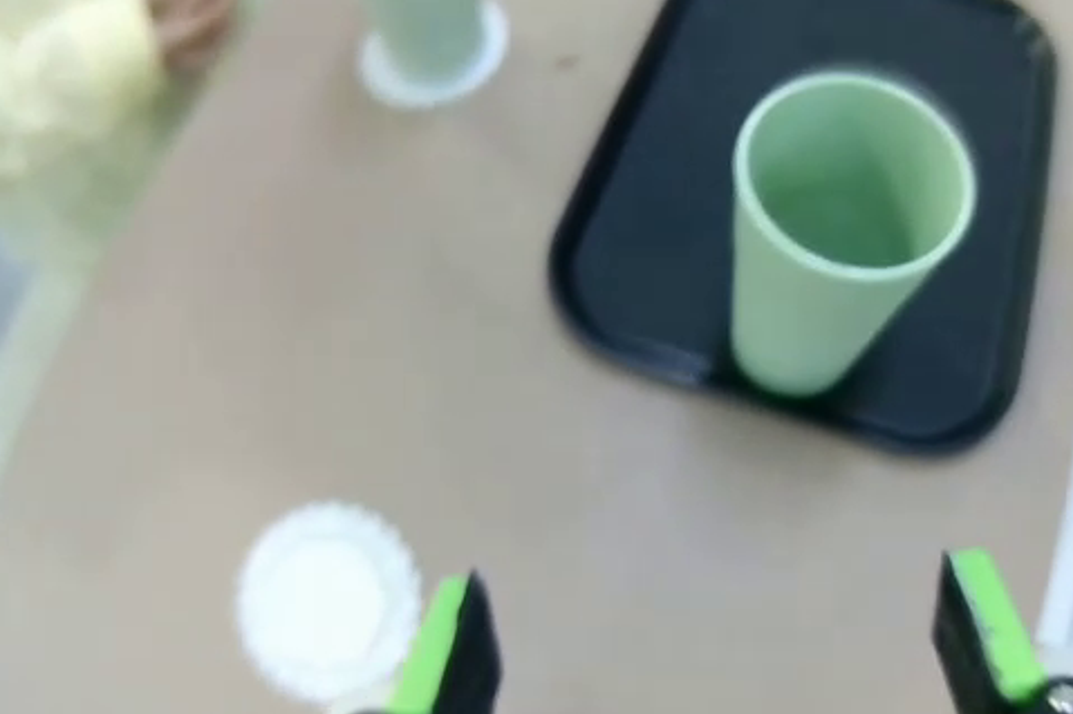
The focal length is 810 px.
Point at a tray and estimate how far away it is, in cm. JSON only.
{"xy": [771, 3], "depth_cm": 51.4}
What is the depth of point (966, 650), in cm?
11.2
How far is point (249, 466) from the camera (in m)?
0.400
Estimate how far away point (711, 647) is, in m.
0.368
